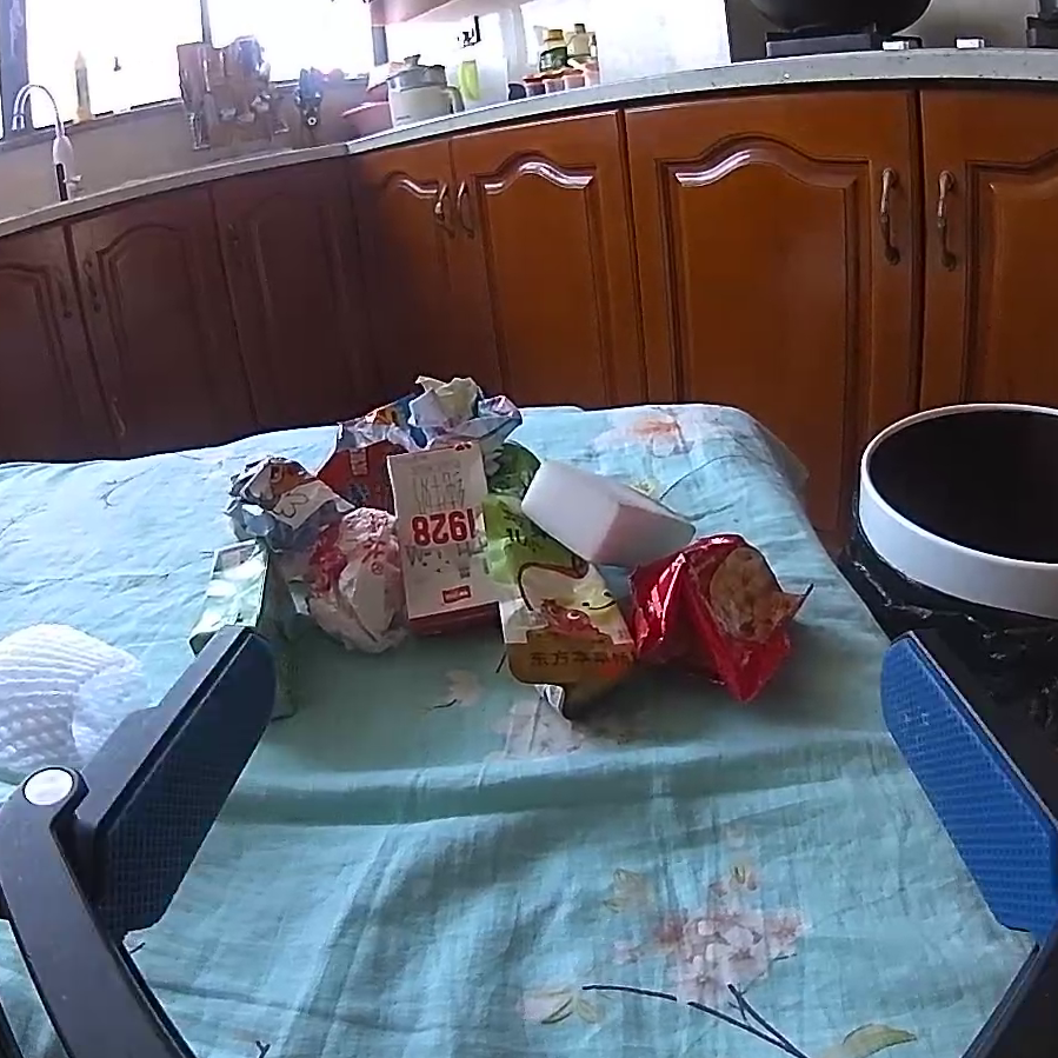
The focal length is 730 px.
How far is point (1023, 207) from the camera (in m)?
0.68
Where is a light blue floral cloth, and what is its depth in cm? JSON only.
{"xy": [451, 912], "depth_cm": 18.6}
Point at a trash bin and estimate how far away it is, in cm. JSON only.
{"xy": [1026, 536], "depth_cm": 44.4}
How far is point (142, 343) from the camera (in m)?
1.47
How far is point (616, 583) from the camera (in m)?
0.31
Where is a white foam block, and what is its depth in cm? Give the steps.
Location: (601, 519)
Edges: (587, 560), (624, 485)
Size in the image = √((624 - 587)² + (560 - 485)²) = 84 px
Actual size ≈ 3.6 cm
Depth = focal length · actual size / size in the image = 730 · 3.6 / 84 = 31.3 cm
